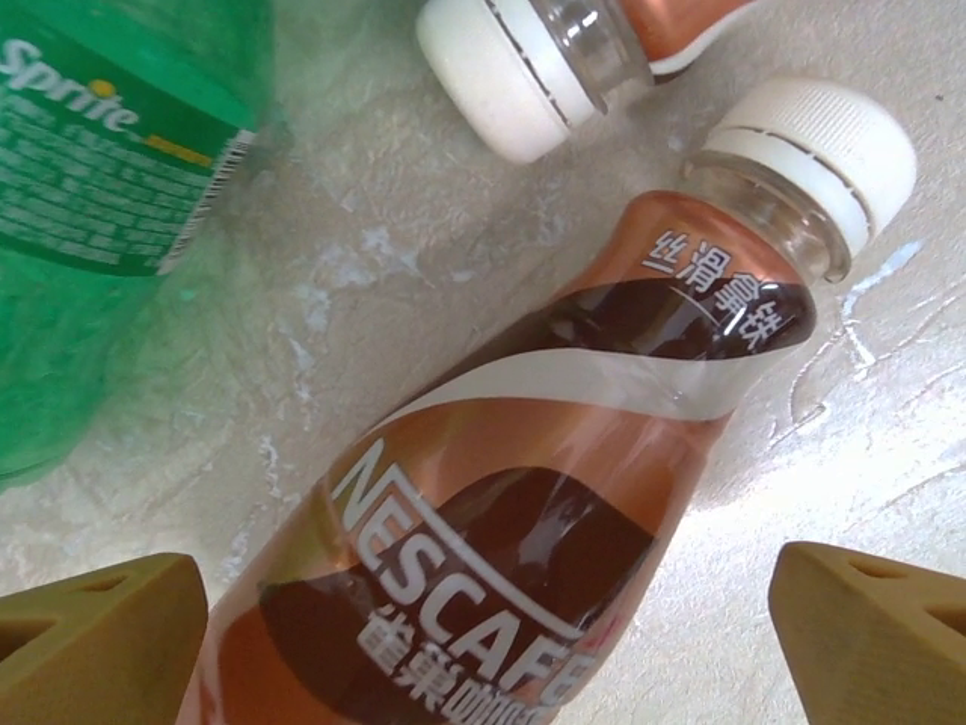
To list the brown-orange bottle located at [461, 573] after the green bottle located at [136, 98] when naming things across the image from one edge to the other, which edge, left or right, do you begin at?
Left
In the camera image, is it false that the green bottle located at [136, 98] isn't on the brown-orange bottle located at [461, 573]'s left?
Yes
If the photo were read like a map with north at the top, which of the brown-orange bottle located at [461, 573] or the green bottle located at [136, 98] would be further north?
The green bottle
